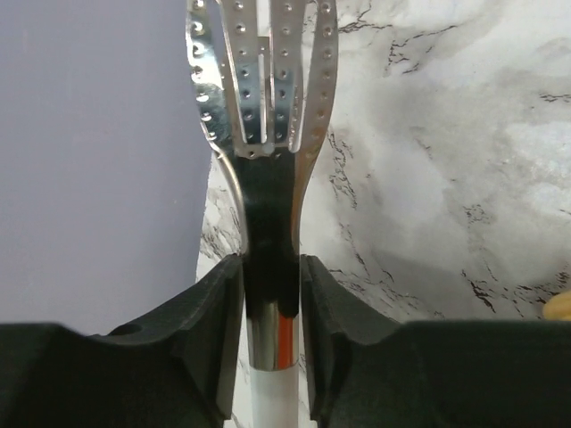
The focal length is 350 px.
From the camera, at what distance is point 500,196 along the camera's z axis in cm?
12.0

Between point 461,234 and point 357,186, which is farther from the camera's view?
point 357,186

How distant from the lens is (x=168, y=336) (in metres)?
0.062

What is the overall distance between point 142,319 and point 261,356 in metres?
0.070

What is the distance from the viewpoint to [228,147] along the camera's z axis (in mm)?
117

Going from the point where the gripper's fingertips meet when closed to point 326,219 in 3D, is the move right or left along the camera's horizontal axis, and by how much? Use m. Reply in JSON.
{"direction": "right", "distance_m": 0.026}

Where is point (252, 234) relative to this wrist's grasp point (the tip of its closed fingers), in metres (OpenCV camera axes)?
(-0.006, -0.013, -0.022)

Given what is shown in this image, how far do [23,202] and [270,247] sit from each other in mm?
215

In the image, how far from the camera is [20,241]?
252mm

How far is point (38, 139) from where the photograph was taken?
0.773ft

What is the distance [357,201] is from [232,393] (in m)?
0.098

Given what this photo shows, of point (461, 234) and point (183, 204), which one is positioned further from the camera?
point (183, 204)

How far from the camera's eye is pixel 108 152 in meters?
0.265

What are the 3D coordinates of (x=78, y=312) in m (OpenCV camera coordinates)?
(-0.180, 0.081, 0.298)

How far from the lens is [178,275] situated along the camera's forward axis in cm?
34.5

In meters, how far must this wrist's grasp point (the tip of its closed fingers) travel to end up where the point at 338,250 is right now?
0.043

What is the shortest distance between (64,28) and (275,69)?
194 millimetres

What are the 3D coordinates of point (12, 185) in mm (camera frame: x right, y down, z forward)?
(-189, -22, 237)

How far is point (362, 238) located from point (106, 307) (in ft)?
0.840

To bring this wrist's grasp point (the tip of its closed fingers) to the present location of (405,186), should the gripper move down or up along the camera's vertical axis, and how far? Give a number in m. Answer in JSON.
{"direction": "up", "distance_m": 0.032}

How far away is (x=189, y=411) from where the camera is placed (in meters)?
0.069

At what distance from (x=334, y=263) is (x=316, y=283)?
0.077 m

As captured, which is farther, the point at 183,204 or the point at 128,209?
the point at 183,204

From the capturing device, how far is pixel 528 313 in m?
0.115

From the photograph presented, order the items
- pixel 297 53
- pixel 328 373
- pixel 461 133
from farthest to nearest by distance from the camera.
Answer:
pixel 461 133, pixel 297 53, pixel 328 373

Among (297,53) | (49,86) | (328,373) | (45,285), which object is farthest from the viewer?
(45,285)

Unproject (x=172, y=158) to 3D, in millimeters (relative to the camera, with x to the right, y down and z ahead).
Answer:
(-99, -51, 297)
